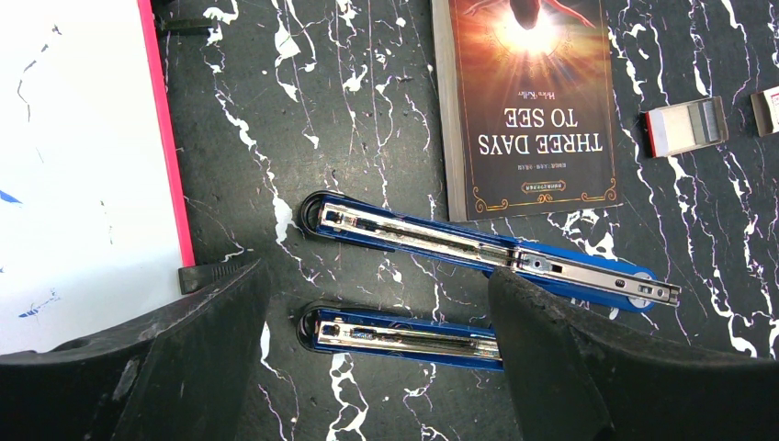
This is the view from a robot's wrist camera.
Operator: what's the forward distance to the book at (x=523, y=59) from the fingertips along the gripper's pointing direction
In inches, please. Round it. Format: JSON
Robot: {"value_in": 7}
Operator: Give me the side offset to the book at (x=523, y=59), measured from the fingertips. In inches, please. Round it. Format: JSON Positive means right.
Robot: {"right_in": 4}
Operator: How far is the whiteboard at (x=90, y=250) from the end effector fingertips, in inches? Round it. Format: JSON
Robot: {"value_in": 5}
